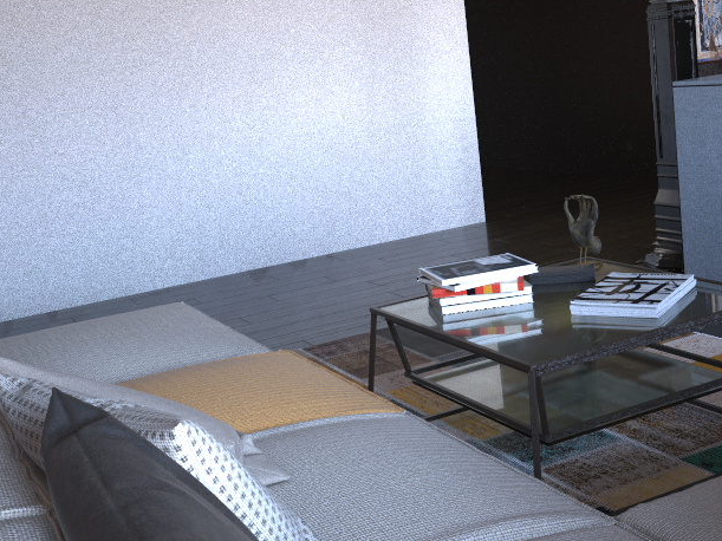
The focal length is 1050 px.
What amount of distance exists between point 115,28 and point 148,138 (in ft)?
1.91

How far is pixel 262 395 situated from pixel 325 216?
12.3 ft

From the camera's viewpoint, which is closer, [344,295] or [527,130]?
[344,295]

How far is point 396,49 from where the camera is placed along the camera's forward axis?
237 inches

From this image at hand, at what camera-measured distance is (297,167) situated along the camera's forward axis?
230 inches

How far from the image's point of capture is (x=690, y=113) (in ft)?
13.7

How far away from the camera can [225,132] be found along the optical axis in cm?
564

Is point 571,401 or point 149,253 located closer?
point 571,401

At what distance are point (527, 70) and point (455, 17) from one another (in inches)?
88.9

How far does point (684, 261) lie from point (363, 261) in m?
1.86

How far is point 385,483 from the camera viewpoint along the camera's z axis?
170 centimetres

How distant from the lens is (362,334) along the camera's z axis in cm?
417

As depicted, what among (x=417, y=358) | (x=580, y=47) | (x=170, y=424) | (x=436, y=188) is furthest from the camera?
(x=580, y=47)

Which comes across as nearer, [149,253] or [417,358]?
[417,358]

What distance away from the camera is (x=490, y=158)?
29.6 ft

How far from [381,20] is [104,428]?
5.07 metres

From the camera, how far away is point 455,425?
10.1 feet

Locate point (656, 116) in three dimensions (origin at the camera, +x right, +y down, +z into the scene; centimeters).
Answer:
(130, -68, 461)

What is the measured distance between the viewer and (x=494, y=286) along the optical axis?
2.73m

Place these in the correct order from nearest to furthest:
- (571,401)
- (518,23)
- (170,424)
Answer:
(170,424) < (571,401) < (518,23)

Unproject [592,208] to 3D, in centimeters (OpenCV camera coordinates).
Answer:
(67, -18, 304)

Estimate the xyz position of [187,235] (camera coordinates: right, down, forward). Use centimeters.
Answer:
(-93, -19, 562)

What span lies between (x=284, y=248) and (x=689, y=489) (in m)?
4.33
